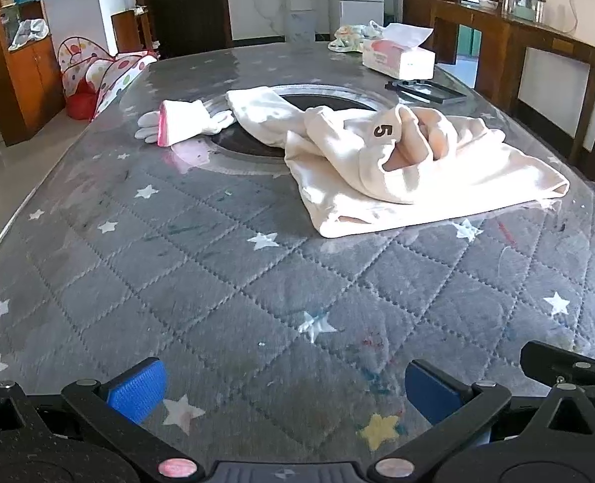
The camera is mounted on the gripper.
Prompt: The point at [304, 269] is how far from the camera? Roughly is fine.
Response: 0.26 meters

Prompt: Where along the depth axis is the point at [551, 476], counting from the camera? Roughly is fine.
Response: 0.05 meters

Prompt: What's the camera's distance to the point at [395, 258]? Roughly is fine.
Response: 0.27 meters

Prompt: how far away is the point at [395, 258] from the point at [62, 104]
Roughly is fine.
Response: 3.89 meters

Prompt: Camera-to-point at [297, 18] range? Roughly is fine.
Response: 3.66 meters

Prompt: How much distance separates the camera from the point at [559, 98]? Roughly is fine.
Response: 1.82 meters

Prompt: Can you estimate how far the point at [559, 98] is from the point at [304, 269]? Roughly is fine.
Response: 2.49 meters

Prompt: Depth order question: does the point at [62, 104] come after the point at [296, 84] going away from the camera? True or false?
Response: true

